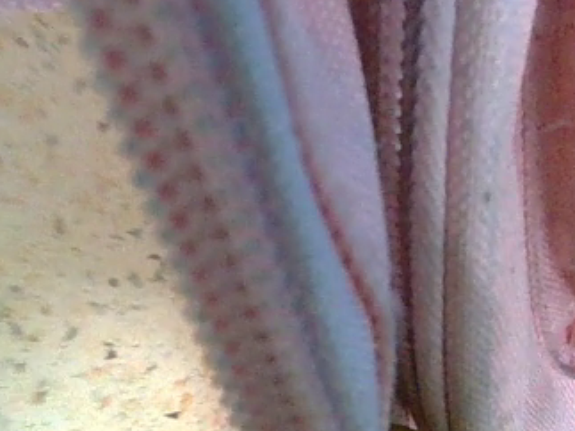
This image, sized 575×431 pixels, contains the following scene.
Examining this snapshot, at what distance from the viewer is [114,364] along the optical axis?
0.117m

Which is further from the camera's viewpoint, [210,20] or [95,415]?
[95,415]

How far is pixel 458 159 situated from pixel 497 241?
12 mm

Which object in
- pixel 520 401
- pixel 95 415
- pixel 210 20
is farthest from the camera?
pixel 95 415

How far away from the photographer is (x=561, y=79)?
8.3 cm

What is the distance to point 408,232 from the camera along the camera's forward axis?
0.258ft

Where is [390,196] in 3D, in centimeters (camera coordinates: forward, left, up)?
(7.7, -1.2, 0.2)

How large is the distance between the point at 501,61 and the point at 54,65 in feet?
0.197

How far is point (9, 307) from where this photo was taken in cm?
10.1

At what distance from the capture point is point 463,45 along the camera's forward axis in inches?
2.70

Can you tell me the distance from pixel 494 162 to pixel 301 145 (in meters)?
0.027

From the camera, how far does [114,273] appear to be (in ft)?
0.369

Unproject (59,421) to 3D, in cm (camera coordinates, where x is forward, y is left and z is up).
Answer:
(11.2, 3.6, -3.2)

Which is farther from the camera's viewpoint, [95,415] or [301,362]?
[95,415]

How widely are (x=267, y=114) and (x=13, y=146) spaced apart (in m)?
0.054

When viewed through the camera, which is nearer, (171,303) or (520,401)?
(520,401)

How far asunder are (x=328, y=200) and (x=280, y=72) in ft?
0.040

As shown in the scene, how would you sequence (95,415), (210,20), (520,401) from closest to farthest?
(210,20)
(520,401)
(95,415)

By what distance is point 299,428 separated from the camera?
0.186ft

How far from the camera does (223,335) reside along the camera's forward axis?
5.5cm

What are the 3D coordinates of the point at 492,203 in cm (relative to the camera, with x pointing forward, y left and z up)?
(7.6, -2.3, 0.1)

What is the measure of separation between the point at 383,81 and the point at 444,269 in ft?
0.076

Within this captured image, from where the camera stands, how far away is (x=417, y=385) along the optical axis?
0.289 feet
